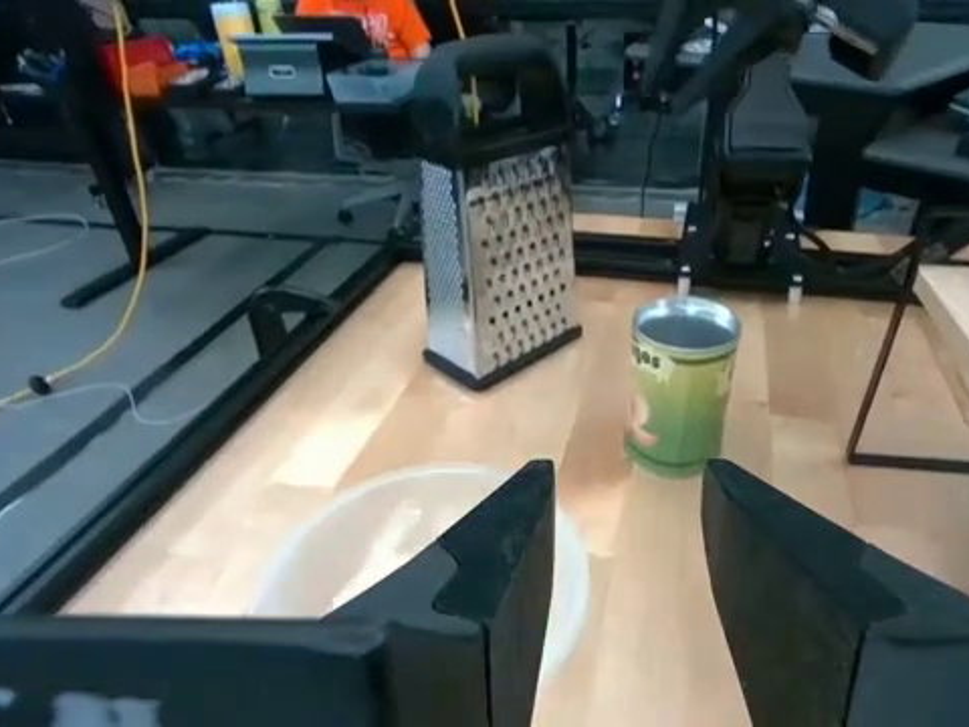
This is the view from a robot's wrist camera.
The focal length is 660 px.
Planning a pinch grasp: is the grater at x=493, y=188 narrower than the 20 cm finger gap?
Yes.
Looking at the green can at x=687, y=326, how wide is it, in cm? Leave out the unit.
5.7
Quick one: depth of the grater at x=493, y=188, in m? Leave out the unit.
0.460
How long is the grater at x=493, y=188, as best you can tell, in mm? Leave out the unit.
191
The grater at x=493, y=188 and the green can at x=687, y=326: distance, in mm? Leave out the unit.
168
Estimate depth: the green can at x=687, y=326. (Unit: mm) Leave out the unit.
415
